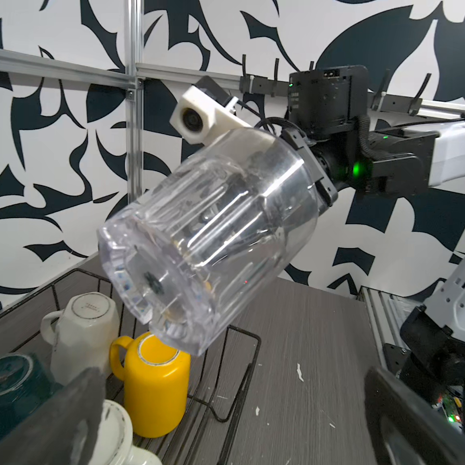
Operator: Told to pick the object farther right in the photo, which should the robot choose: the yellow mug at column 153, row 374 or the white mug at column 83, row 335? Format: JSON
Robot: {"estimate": "the yellow mug"}
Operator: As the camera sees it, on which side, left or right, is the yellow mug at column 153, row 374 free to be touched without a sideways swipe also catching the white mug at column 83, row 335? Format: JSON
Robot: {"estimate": "right"}
